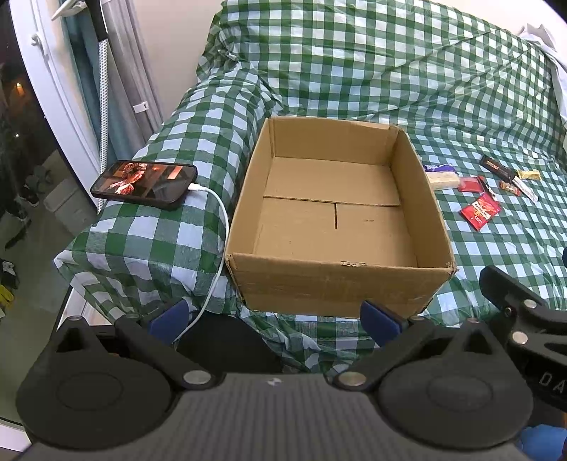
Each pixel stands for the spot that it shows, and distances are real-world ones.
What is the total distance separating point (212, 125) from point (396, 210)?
0.370 metres

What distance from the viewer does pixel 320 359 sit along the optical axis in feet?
1.219

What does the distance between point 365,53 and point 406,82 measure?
14.8 cm

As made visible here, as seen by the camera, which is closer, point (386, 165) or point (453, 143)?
point (386, 165)

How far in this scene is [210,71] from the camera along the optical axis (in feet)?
2.276

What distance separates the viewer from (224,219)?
0.355m

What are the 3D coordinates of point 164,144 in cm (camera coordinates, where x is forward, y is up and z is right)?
(38.3, 15.0, -18.2)

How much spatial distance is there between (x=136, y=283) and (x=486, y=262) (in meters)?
0.584

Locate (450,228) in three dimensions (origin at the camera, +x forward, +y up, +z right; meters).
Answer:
(0.447, 0.017, 0.351)

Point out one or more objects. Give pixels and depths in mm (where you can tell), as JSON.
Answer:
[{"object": "phone", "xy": [144, 184], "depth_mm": 311}, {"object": "red bag", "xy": [480, 209], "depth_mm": 464}, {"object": "pale wafer pack", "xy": [441, 180], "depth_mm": 504}, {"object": "white charging cable", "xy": [226, 227]}]

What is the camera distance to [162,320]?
0.342 ft

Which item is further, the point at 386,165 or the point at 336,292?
the point at 386,165

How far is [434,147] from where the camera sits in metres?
0.618

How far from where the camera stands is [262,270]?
0.301 metres

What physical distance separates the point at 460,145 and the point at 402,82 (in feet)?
0.846

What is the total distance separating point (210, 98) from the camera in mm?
480

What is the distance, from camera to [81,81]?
56.7cm

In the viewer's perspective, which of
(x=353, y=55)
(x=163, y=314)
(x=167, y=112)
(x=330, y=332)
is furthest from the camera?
(x=167, y=112)
